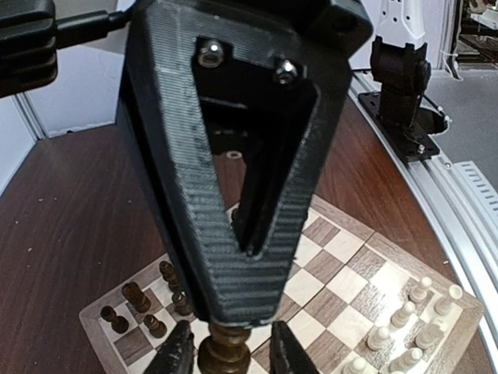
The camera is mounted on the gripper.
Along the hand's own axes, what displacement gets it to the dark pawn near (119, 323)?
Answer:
0.104 m to the left, 0.144 m down, 0.109 m forward
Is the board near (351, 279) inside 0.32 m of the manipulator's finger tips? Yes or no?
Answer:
Yes
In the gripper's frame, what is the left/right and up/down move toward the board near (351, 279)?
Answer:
0.110 m to the right, 0.110 m down
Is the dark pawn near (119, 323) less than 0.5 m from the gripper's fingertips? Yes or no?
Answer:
Yes
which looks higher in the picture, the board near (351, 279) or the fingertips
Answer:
The board near (351, 279)
